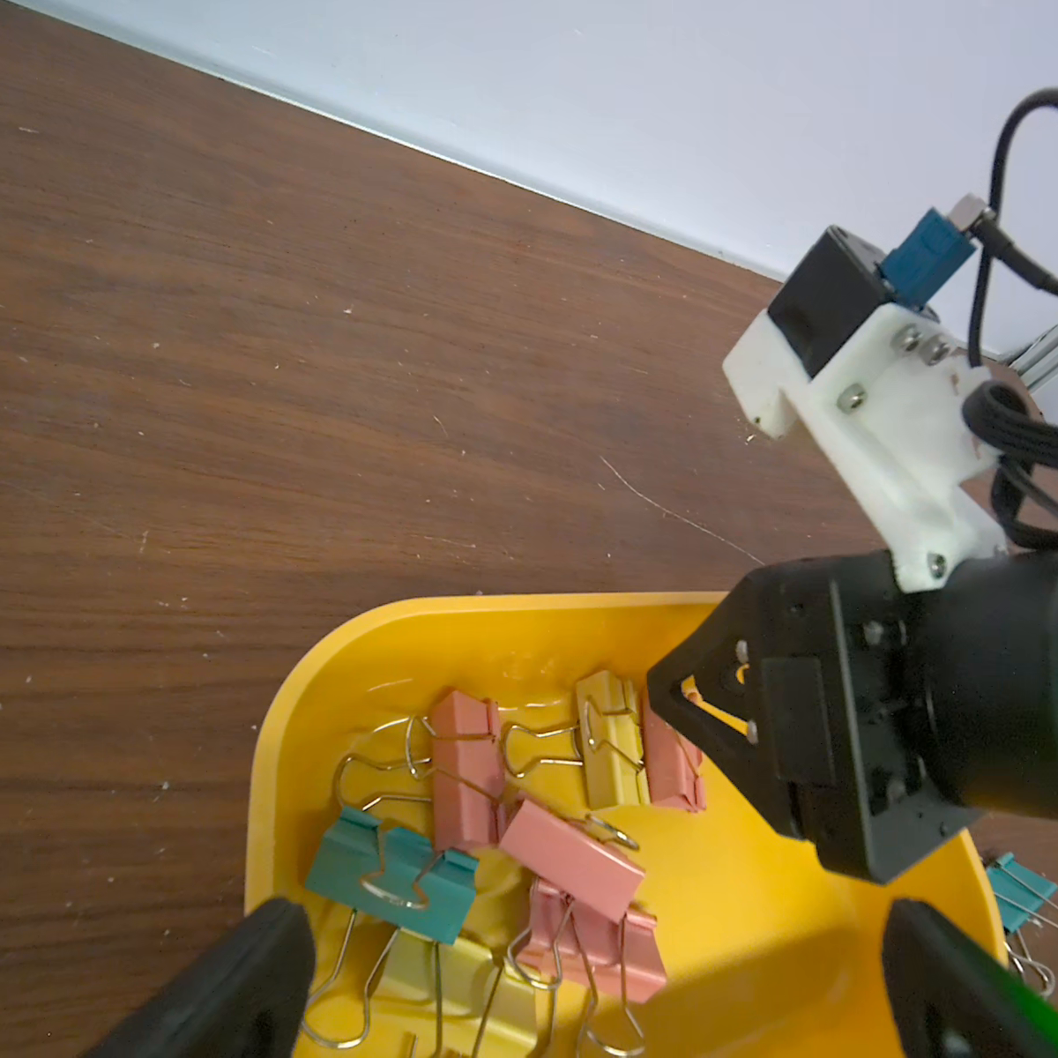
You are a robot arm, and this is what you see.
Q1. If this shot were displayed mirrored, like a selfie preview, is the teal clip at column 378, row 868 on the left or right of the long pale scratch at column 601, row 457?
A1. right

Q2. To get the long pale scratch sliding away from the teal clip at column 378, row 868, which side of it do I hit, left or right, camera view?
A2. left

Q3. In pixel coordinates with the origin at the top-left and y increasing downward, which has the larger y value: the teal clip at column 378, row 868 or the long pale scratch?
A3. the teal clip

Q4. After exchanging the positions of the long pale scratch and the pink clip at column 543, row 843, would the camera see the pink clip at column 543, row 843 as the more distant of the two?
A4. yes

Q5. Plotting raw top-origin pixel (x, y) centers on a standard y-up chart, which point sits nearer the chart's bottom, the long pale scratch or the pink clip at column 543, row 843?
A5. the long pale scratch

